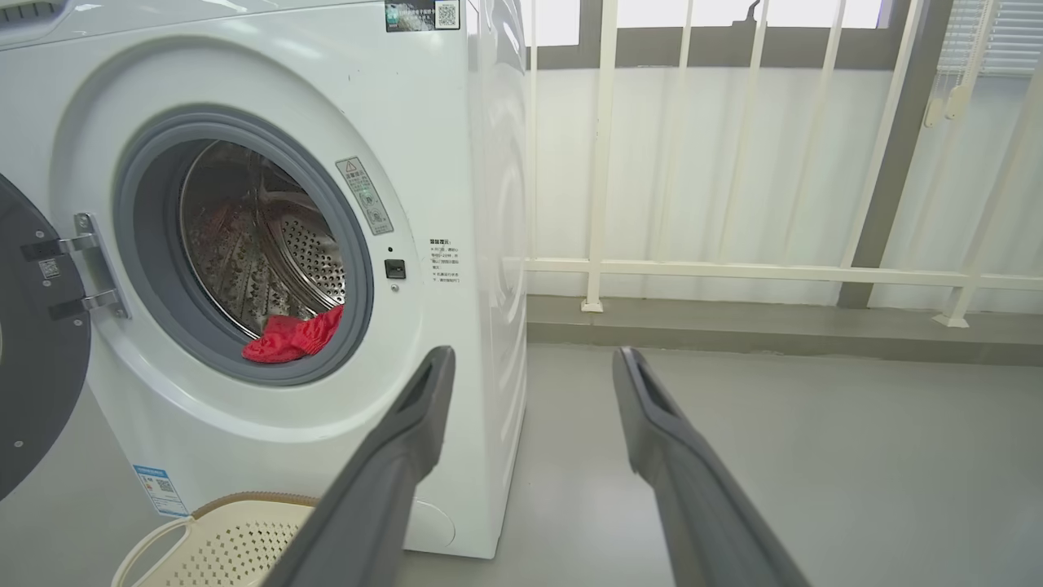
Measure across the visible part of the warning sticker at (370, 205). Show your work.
Actual size ~ 8.3 cm
Edges: (346, 159), (385, 233)
Size in pixels = sqrt((385 - 346)**2 + (233 - 159)**2) = 84 px
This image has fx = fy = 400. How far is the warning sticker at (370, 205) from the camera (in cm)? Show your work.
Depth = focal length * actual size / size in pixels = 400 * 8.3 / 84 = 39.5 cm
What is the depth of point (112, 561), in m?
0.586
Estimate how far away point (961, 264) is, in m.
1.133
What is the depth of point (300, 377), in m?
0.510
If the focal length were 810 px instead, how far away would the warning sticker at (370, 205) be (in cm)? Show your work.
Depth = focal length * actual size / size in pixels = 810 * 8.3 / 84 = 80.0 cm
